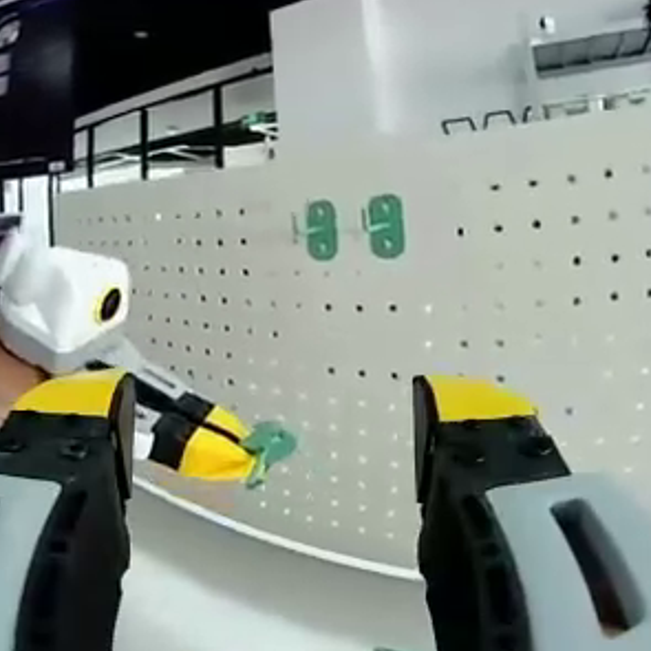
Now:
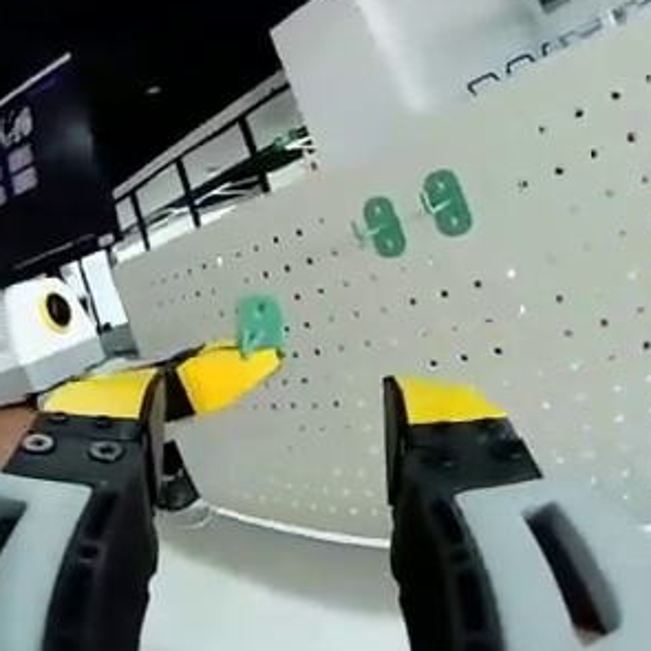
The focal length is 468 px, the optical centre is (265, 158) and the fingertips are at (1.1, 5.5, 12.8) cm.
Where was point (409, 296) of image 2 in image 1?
[326, 302]
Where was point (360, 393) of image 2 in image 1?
[256, 378]
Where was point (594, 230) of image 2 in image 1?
[515, 293]
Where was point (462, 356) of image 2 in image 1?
[360, 371]
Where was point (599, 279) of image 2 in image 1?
[506, 338]
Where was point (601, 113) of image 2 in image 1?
[553, 190]
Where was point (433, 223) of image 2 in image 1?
[367, 241]
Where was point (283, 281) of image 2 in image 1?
[213, 253]
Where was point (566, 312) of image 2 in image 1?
[467, 359]
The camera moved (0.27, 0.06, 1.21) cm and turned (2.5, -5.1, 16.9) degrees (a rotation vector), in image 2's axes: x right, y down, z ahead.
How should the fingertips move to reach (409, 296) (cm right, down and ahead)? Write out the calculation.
Same point in image 1: (326, 302)
Lens distortion: too large to triangulate
Depth by eye ≈ 31.5 cm
Right of the camera ≈ 10.4 cm
Down from the camera ≈ 10.0 cm
From the fingertips = (right, down, depth) − fingertips = (10.4, 10.0, 31.5) − (1.1, 5.5, 12.8) = (9.3, 4.5, 18.7) cm
Between the fingers? no
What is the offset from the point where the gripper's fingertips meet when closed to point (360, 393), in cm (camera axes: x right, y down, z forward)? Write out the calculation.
Same point in image 1: (256, 378)
Lens distortion: too large to triangulate
Depth by eye ≈ 34.5 cm
Right of the camera ≈ 7.9 cm
Down from the camera ≈ 19.4 cm
From the fingertips = (right, down, depth) − fingertips = (7.9, 19.4, 34.5) − (1.1, 5.5, 12.8) = (6.8, 13.9, 21.7) cm
Between the fingers? no
